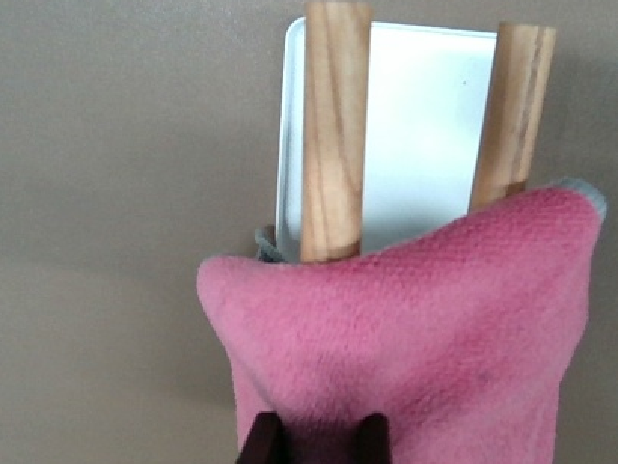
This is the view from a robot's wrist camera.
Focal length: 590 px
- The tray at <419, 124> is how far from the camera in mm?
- 250 mm
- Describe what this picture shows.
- A pink cloth with grey edging lies over part of a white tray and two wooden sticks on a plain brownish-grey surface, with dark gripper tips at the bottom edge.
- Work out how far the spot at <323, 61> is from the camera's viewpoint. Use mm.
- 131 mm
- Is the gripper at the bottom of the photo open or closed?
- Open, at least partly
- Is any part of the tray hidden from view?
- Yes, part is covered
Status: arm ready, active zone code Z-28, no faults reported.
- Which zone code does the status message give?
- The active zone code is Z-28.
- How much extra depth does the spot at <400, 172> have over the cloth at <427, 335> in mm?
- 116 mm
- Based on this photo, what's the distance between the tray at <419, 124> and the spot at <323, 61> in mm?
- 126 mm
